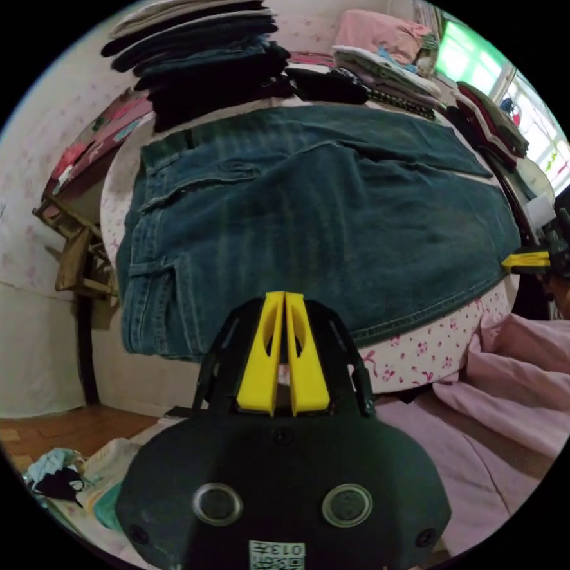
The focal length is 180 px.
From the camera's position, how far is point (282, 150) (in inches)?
9.61

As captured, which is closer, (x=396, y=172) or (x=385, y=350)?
(x=385, y=350)

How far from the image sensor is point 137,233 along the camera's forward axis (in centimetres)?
19.8

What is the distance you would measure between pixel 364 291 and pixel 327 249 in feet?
0.204

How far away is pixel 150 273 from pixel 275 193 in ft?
0.597

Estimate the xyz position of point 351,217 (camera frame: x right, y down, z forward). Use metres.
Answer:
(0.082, -0.084, 0.207)

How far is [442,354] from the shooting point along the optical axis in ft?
0.578

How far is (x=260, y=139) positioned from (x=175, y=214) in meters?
0.195

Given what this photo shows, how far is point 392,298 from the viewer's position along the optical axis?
0.614 feet

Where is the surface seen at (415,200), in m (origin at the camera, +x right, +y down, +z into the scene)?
(0.202, -0.134, 0.222)

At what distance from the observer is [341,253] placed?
0.648ft

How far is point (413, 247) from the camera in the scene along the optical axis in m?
0.203

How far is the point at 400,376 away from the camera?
173 mm

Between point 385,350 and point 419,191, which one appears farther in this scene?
point 419,191

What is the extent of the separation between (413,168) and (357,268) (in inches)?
9.66

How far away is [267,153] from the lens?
0.243 meters

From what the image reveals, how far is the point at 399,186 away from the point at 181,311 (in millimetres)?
344

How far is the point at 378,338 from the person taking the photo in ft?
0.596

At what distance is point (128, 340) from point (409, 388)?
363 mm

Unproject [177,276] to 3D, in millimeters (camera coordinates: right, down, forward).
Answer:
(-118, -10, 179)
